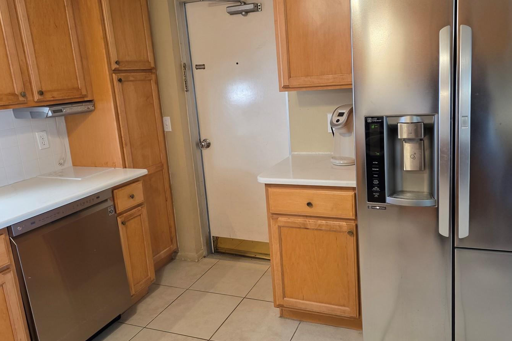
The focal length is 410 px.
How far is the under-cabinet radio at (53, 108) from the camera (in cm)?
261.1
